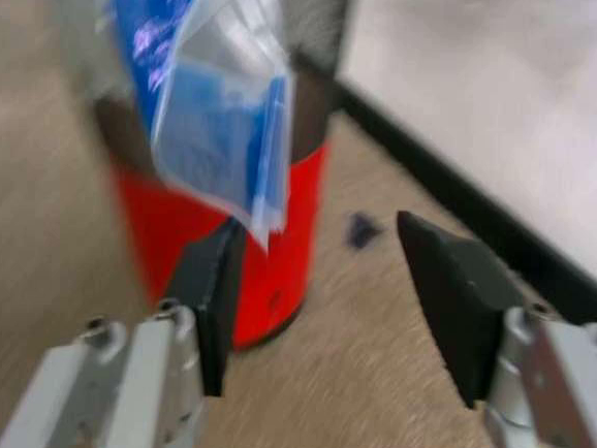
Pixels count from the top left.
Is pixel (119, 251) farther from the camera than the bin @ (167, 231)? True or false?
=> True
